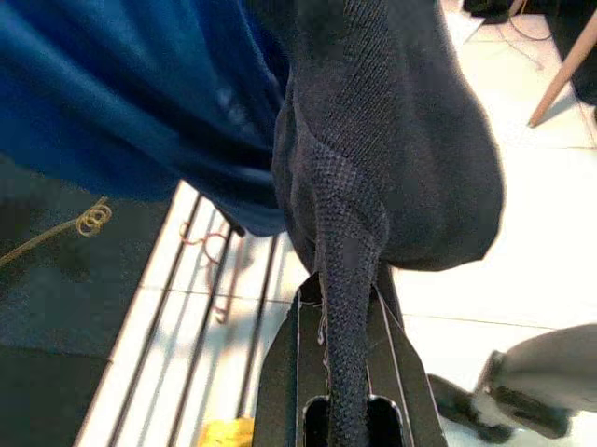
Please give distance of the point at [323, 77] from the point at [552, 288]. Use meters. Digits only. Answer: 0.937
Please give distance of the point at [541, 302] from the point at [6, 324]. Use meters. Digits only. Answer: 1.225
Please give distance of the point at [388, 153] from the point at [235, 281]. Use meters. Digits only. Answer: 0.758
